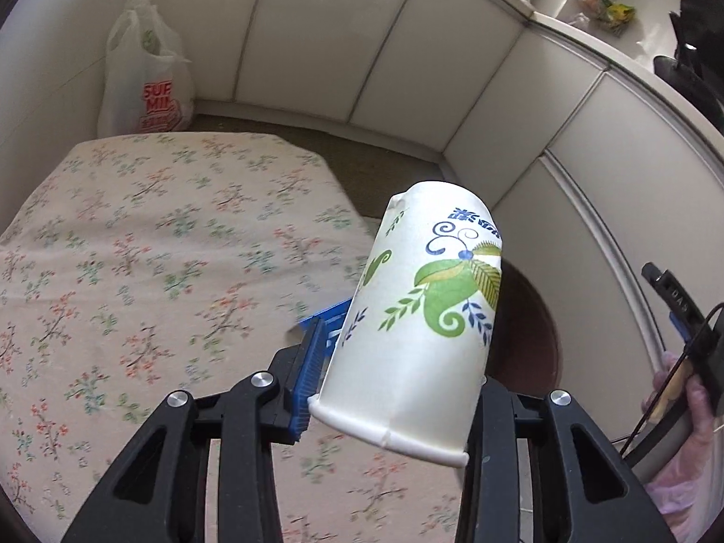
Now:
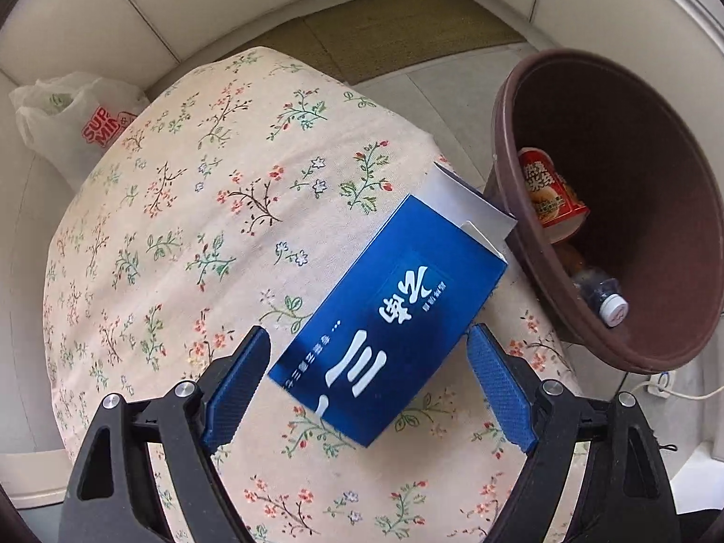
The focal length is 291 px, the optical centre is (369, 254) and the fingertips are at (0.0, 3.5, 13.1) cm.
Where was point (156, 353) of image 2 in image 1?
[180, 289]
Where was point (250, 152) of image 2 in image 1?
[301, 221]
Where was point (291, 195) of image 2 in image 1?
[319, 256]
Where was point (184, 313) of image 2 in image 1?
[224, 278]
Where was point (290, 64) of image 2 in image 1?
[337, 184]
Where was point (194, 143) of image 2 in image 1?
[265, 189]
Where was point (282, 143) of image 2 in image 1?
[321, 228]
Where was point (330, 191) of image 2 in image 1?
[340, 266]
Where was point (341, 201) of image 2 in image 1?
[342, 274]
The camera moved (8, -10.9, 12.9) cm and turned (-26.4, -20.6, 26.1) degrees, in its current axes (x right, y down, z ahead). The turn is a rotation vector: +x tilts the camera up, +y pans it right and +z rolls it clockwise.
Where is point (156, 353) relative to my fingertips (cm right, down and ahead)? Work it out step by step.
Match in image 1: (180, 289)
Lens distortion: too large to triangulate
Depth by eye: about 17.2 cm
Right of the camera: about -16.6 cm
Down from the camera: about 7.8 cm
From the fingertips = (right, down, depth) - fingertips = (-16.6, 7.8, 17.2) - (0.0, 3.5, 13.1) = (-16.6, 4.3, 4.1) cm
Between the fingers? no
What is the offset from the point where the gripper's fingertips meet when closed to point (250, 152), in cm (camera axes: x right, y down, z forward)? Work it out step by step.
Match in image 1: (301, 221)
Lens distortion: too large to triangulate
Depth by eye: about 19.7 cm
Right of the camera: about -9.0 cm
Down from the camera: about -7.7 cm
From the fingertips = (right, down, depth) - fingertips = (-9.0, -7.7, 19.7) - (0.0, 3.5, 13.1) = (-9.0, -11.2, 6.6) cm
Between the fingers? no
